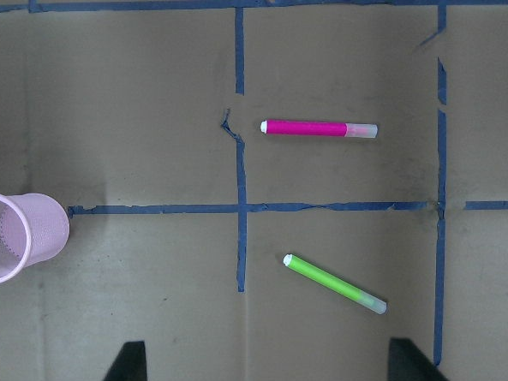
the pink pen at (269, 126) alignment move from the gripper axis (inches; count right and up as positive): 1.0, 4.8
